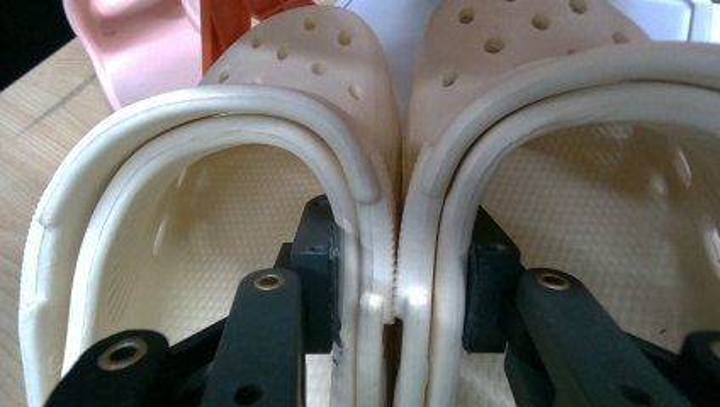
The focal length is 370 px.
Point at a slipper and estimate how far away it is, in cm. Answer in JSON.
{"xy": [292, 105], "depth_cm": 7.9}
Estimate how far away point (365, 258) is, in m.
0.084
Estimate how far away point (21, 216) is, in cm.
23.4
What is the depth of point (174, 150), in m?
0.089
